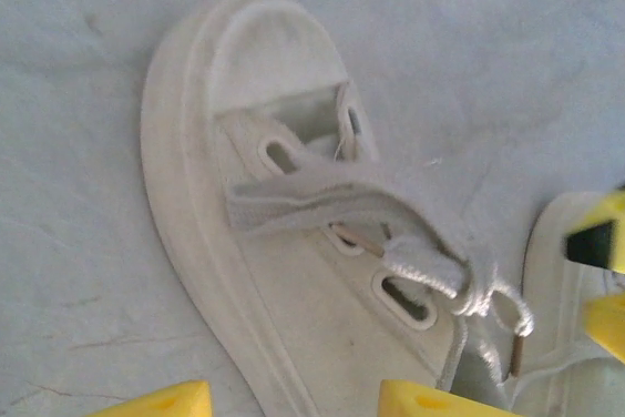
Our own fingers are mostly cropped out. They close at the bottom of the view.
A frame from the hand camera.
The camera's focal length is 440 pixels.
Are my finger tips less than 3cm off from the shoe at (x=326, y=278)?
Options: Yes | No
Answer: No
